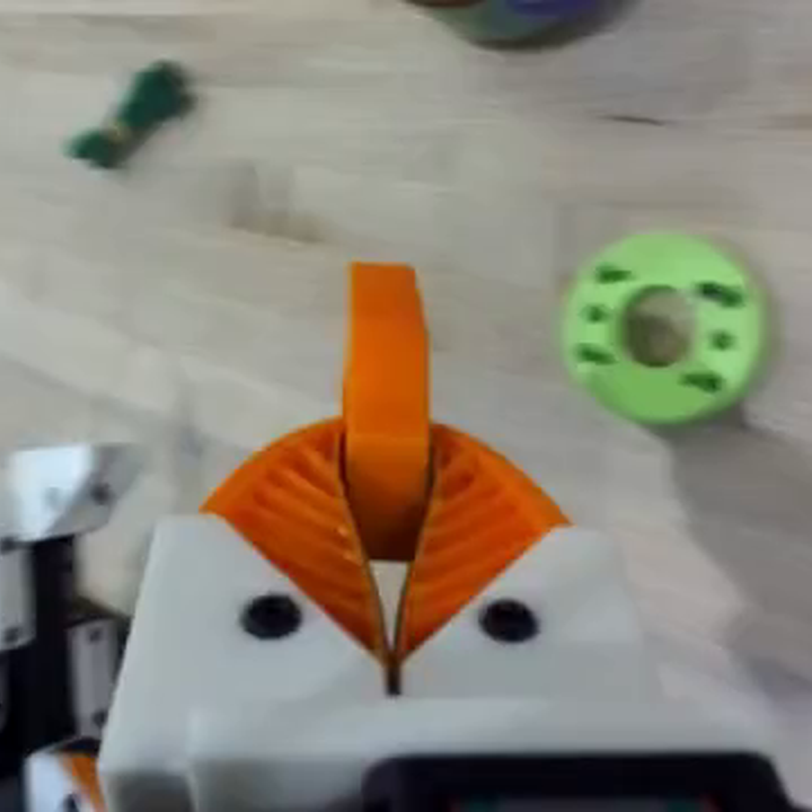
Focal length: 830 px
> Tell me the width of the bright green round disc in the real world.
roughly 9.0 cm
